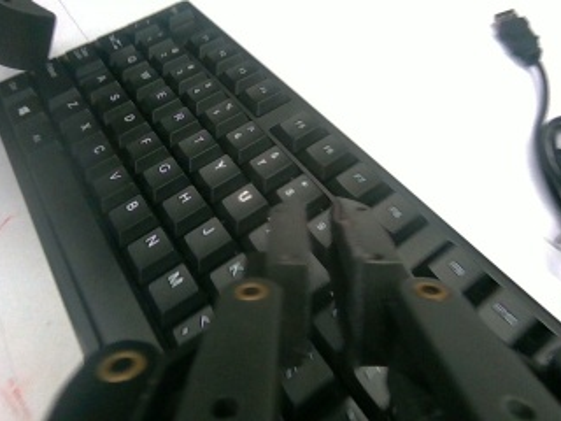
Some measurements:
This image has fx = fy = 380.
which is deeper the spot at pixel x=489, y=290 or the spot at pixel x=183, y=160
Tell me briefly.
I think the spot at pixel x=183, y=160.
Work out whether the spot at pixel x=525, y=388 or the spot at pixel x=426, y=71 is the more distant one. Tell me briefly.
The spot at pixel x=426, y=71 lies farther out.
So how far away from us is the spot at pixel x=358, y=25 in this picture? Round it. Tell me briefly.
24 centimetres from the camera.
Now find how far the spot at pixel x=525, y=388 is from the spot at pixel x=358, y=25. Round it. Tell me briefly.
It's about 24 centimetres.
What's the camera depth reading for the spot at pixel x=556, y=288? Round it. Tell me briefly.
Somewhere near 14 centimetres.
